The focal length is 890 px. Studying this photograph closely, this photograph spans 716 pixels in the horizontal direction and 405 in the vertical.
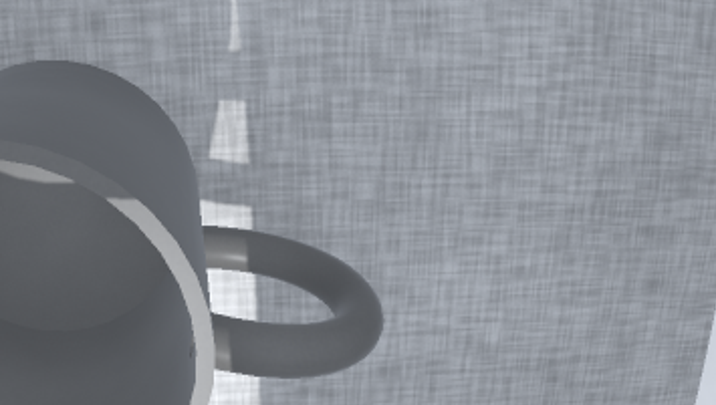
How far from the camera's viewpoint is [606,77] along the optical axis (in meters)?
0.234

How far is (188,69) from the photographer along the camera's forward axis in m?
0.211

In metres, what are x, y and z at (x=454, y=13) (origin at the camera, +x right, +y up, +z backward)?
(0.025, 0.048, -0.221)

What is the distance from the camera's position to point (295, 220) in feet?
0.748

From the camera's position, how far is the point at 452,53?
22.3 cm

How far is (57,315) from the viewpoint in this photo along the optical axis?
0.218m

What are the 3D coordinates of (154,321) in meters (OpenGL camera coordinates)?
(-0.047, -0.028, -0.202)

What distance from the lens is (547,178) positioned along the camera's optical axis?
23.8 centimetres

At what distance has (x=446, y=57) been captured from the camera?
223 millimetres

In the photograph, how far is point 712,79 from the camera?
24.0 centimetres

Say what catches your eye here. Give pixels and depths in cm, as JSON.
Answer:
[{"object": "mug", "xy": [35, 309], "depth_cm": 21.6}]
